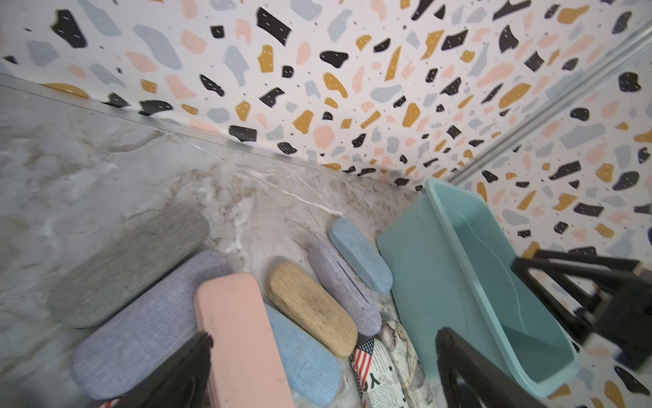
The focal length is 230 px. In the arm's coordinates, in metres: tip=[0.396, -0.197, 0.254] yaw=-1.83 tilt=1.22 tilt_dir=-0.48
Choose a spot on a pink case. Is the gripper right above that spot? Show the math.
Pink case: at (248, 381)
Where the gripper would land: (226, 381)
Gap right in the picture ≈ 0.021 m
Gap up in the picture ≈ 0.002 m
Picture right, in the arm's axes = (cos(yaw), sin(yaw)) = (cos(-1.83), sin(-1.83)) = (-0.256, -0.967)
Picture up, in the arm's axes = (-sin(yaw), cos(yaw)) = (0.967, -0.256)
Move = gap right × picture right + gap up × picture up = 0.021 × (-0.256, -0.967) + 0.002 × (0.967, -0.256) = (-0.003, -0.021) m
Target = tip + move = (0.396, -0.197) + (-0.003, -0.021) = (0.393, -0.218) m
Length of the move = √((-0.003)² + (-0.021)²) = 0.021 m
Lined up (within 0.02 m)? 0.021 ≥ 0.02, so no
